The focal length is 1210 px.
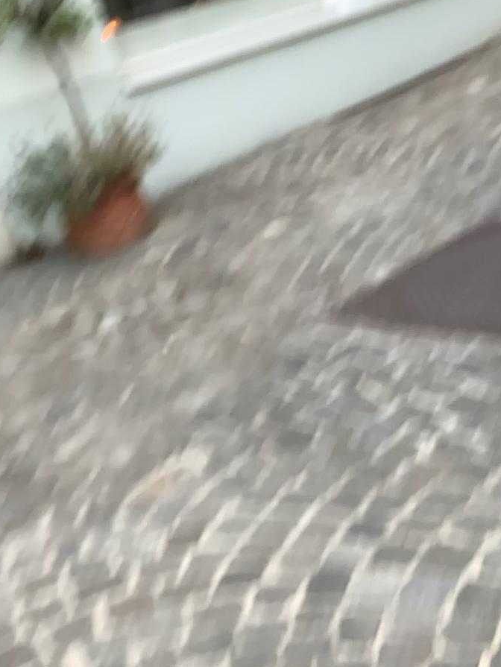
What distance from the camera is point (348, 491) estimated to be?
2601 millimetres

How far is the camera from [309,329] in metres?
3.62

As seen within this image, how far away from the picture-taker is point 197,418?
10.6 feet

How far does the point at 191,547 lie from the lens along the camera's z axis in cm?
257

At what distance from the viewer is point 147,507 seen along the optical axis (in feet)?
9.20

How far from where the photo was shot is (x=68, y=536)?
2775 mm

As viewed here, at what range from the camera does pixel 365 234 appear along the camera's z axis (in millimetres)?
4387

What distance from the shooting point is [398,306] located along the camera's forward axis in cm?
355

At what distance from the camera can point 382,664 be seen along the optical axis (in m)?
2.00
